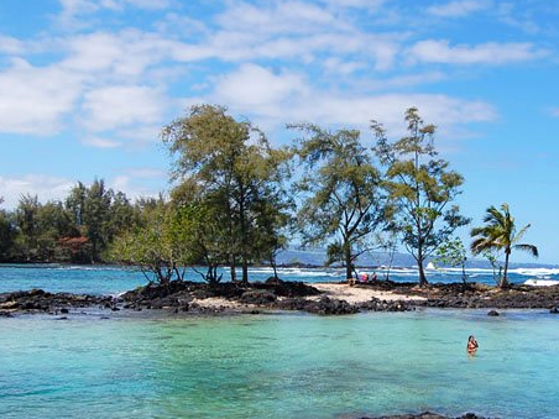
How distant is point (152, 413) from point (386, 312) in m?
26.0

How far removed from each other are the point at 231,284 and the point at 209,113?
11.3m

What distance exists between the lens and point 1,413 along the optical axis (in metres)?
14.3

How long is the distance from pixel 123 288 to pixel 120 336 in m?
35.7

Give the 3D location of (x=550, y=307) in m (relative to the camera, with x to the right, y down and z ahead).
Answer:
(17.11, 6.19, 41.94)

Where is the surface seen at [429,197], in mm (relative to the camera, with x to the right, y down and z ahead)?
(11405, -932, 51496)

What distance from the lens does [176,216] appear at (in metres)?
43.3

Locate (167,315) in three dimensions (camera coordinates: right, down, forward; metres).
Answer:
(-5.63, 5.43, 36.06)

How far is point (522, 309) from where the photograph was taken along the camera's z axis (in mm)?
41121

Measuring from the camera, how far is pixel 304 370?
19.4 metres

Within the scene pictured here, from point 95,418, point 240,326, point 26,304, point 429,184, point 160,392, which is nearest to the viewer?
point 95,418

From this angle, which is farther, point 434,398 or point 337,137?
point 337,137

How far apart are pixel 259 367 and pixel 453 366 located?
570 centimetres

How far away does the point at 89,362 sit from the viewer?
826 inches

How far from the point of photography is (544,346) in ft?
80.7

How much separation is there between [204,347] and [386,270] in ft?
121

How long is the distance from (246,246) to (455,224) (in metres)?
16.6

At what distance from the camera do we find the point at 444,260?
51.9m

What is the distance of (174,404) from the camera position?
15.0m

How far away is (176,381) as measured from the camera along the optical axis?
1782 centimetres

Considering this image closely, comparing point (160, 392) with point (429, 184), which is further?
point (429, 184)

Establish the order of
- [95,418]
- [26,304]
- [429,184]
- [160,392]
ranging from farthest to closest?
[429,184], [26,304], [160,392], [95,418]

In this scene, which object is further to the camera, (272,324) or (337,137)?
(337,137)
